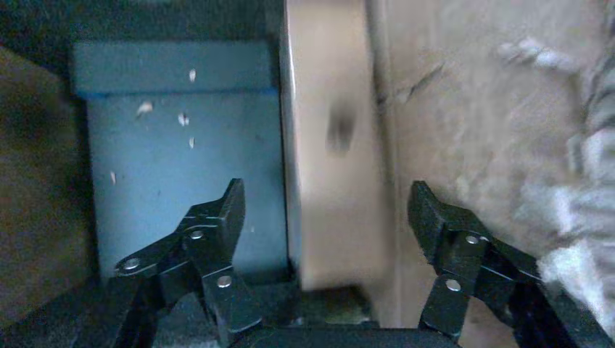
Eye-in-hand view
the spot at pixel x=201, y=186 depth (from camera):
30.3 centimetres
